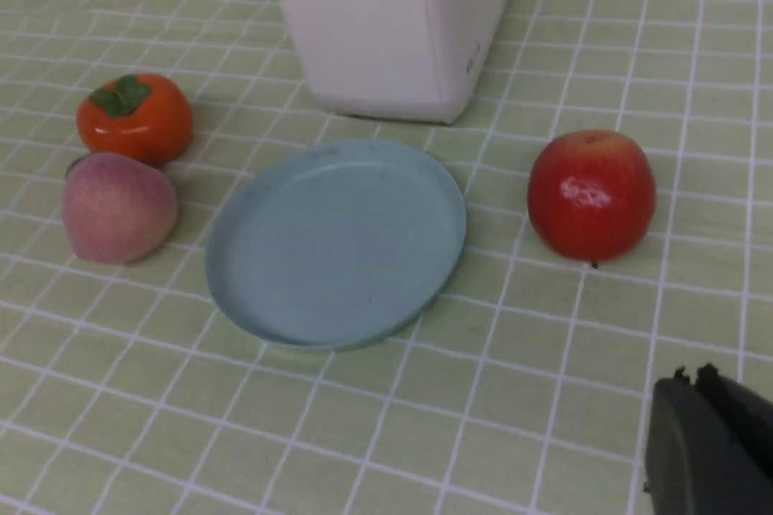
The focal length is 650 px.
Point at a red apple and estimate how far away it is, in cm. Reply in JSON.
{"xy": [592, 190], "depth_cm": 37.7}
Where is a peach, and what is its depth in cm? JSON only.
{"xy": [118, 192], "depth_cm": 44.8}
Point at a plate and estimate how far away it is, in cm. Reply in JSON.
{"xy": [334, 249], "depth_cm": 47.1}
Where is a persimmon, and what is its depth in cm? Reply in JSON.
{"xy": [134, 115], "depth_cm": 52.2}
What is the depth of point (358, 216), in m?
0.487
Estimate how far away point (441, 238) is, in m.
0.457
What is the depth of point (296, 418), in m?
0.398
